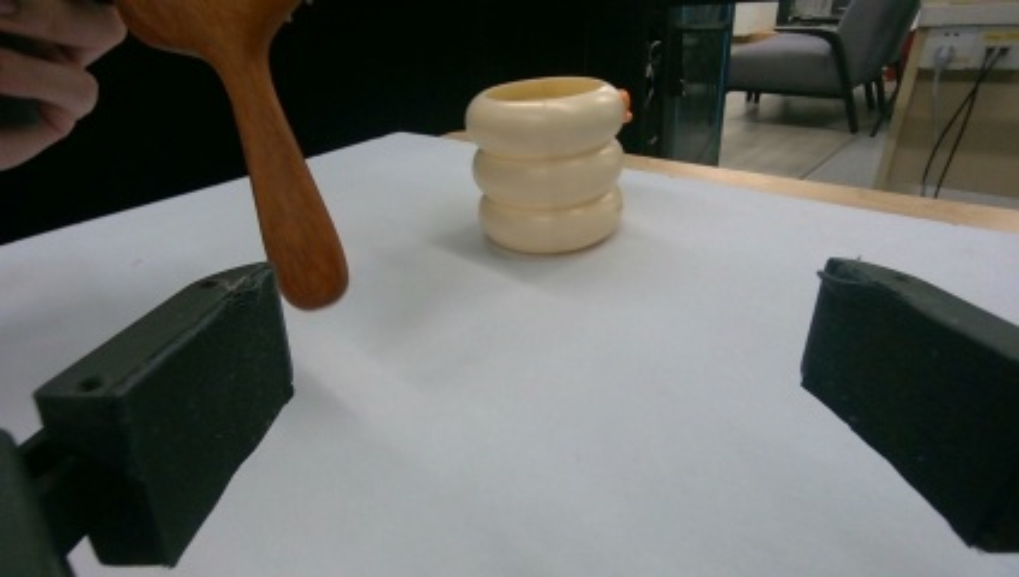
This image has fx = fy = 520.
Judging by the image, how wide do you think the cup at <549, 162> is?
9.5cm

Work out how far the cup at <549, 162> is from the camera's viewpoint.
31.8cm

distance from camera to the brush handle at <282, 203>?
20.1cm

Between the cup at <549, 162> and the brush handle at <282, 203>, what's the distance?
16.7cm

